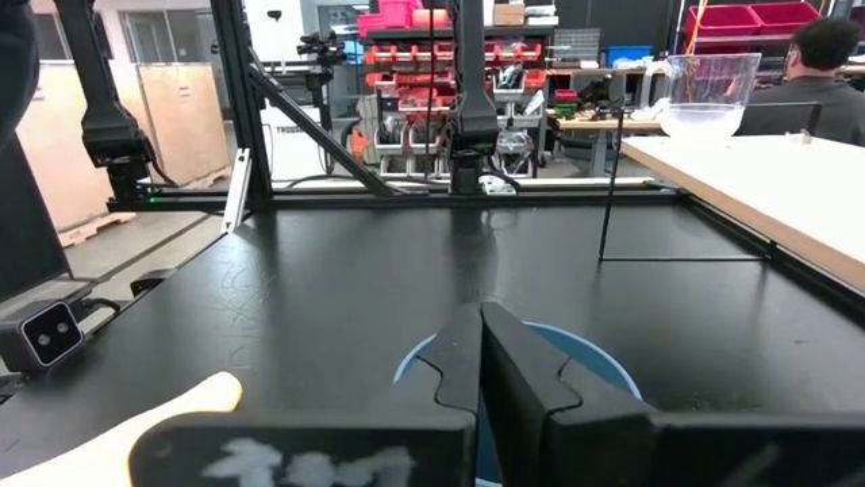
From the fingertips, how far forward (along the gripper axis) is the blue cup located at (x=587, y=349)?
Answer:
That'd be 0.053 meters.
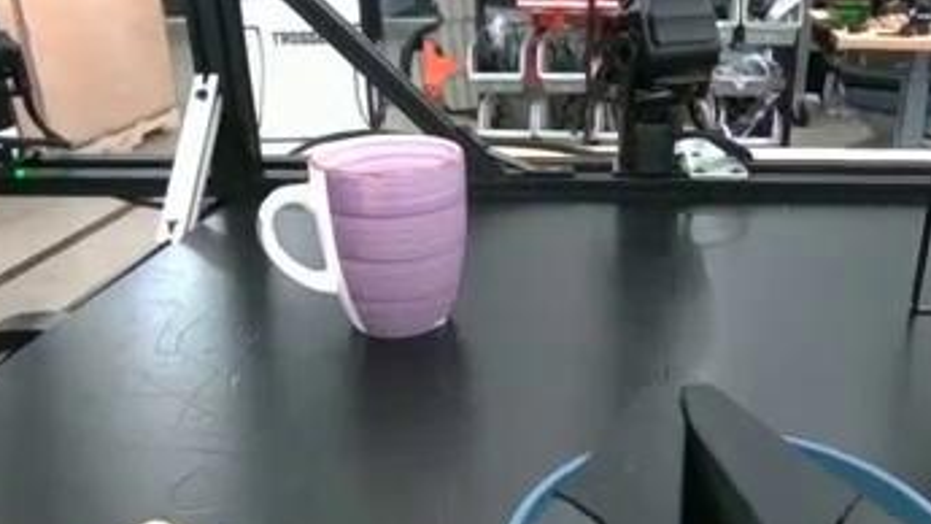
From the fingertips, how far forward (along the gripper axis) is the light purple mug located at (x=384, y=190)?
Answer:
That'd be 0.364 meters.
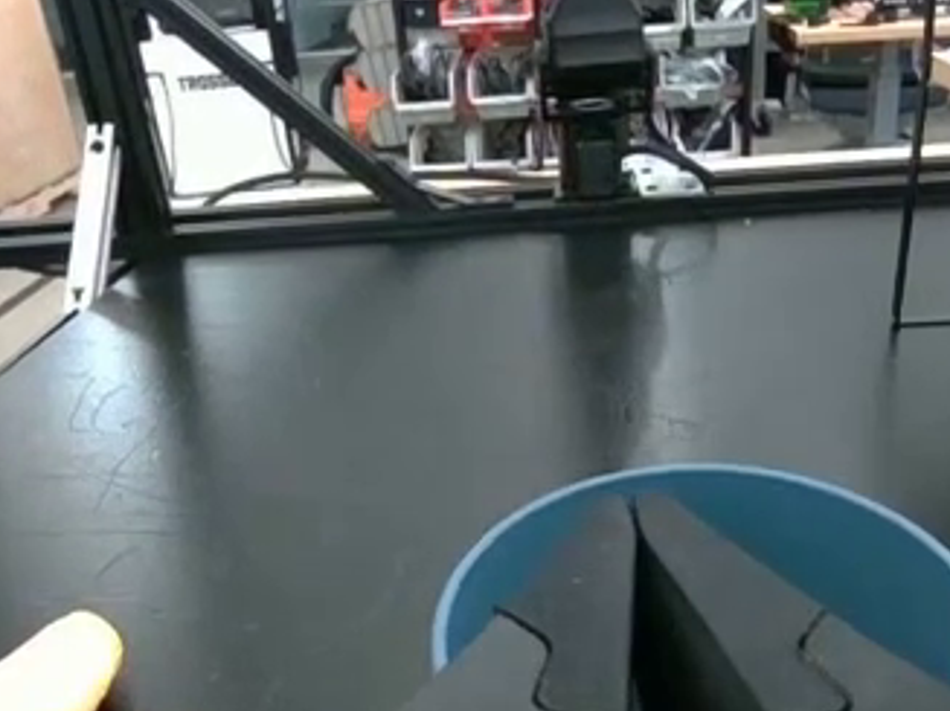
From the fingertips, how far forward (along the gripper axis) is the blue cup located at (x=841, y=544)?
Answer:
That'd be 0.051 meters.
